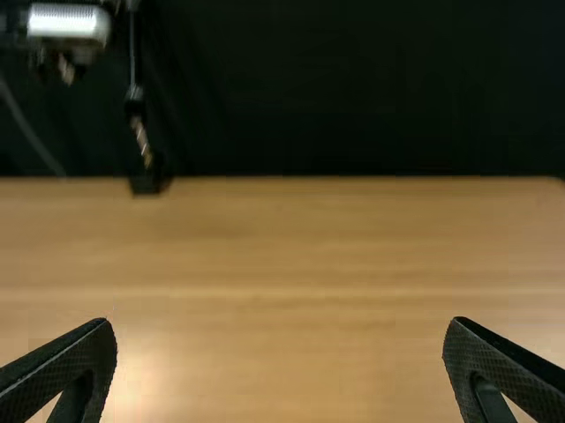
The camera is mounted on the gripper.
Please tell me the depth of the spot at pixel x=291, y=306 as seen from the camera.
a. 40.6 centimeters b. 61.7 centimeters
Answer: a
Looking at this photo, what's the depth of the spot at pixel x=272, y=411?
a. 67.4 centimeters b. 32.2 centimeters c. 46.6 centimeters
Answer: b
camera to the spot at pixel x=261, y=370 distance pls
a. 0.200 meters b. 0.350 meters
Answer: b
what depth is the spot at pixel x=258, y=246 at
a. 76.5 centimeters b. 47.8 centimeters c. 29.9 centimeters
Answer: b
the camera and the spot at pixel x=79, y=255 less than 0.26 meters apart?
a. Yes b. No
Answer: b
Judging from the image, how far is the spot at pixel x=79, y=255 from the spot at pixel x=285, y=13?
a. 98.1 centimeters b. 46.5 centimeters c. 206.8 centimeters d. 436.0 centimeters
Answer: b
